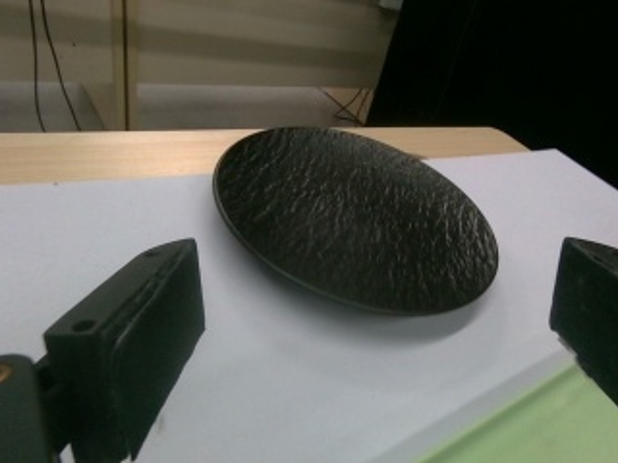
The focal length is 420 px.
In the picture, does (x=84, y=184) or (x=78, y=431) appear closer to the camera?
(x=78, y=431)

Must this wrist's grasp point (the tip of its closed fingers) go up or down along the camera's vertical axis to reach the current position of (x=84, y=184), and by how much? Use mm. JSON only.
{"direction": "up", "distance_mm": 37}

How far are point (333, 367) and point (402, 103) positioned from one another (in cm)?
158.5

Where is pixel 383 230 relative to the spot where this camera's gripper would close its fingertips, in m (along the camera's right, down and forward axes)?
(0.038, -0.008, 0.193)

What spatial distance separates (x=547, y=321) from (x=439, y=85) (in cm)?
145.7

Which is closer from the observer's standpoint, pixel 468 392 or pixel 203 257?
pixel 468 392

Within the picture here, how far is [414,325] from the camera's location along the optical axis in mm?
251

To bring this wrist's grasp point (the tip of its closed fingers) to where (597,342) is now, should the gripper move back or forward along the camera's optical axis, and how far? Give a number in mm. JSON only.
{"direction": "back", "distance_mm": 35}

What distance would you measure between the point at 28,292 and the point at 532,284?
0.325m

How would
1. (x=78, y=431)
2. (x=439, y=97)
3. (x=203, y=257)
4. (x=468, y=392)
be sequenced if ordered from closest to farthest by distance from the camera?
(x=78, y=431) → (x=468, y=392) → (x=203, y=257) → (x=439, y=97)

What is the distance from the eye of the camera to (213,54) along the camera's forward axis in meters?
1.432

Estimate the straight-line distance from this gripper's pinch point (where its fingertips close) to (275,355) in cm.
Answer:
11.9

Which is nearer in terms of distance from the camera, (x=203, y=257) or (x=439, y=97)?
(x=203, y=257)

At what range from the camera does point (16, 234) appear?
0.231 meters

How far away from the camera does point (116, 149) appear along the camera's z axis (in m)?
0.350

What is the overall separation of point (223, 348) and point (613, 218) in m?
0.462

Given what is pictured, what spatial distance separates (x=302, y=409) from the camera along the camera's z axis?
0.194m

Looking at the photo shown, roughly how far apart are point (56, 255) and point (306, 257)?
0.437 ft

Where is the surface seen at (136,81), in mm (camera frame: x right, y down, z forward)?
(-540, -471, 1350)

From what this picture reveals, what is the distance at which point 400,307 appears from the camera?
0.765ft

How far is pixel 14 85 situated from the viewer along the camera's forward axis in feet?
3.920

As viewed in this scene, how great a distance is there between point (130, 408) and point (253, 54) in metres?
1.595

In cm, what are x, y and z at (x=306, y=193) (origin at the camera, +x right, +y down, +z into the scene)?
(-0.2, -2.8, 31.4)

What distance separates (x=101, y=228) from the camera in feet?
0.818

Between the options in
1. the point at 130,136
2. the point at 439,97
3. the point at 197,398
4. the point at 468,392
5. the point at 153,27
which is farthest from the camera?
the point at 439,97

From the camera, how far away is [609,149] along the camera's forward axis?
44.16 inches

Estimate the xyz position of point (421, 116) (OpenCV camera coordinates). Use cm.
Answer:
(45.5, -46.1, 165.5)
